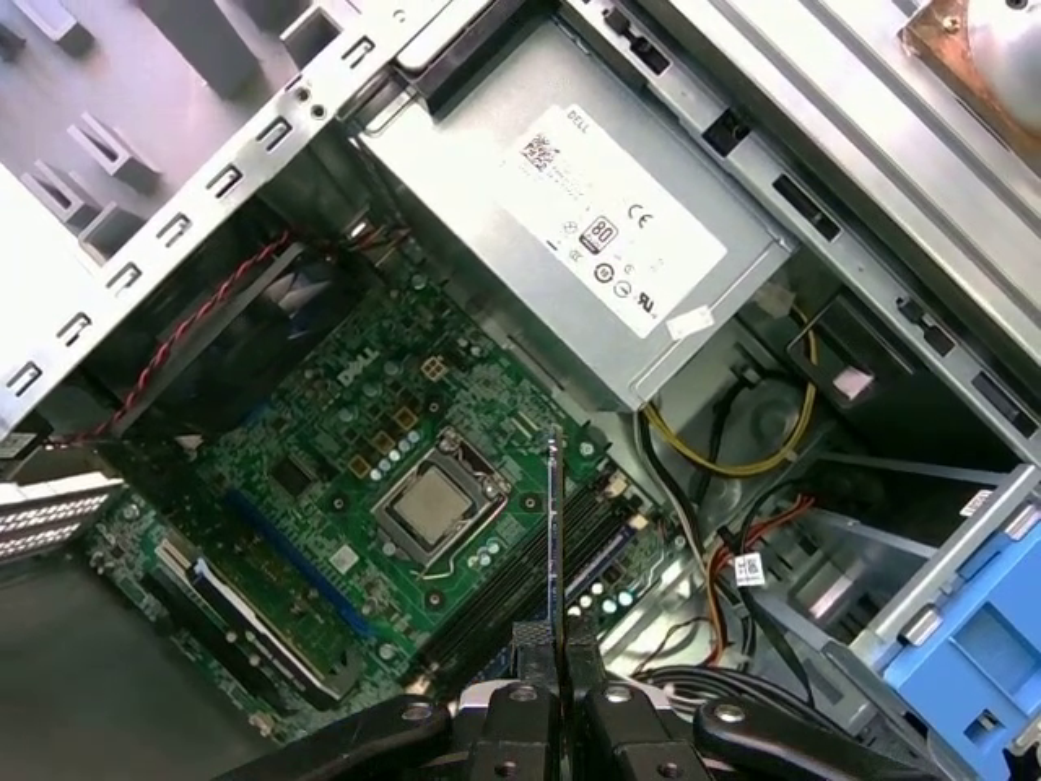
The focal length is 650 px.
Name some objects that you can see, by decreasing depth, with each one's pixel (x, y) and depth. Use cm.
green expansion card: [374, 529]; 35.6 cm
yellow cable: [651, 412]; 33.9 cm
black cooling fan: [235, 357]; 24.9 cm

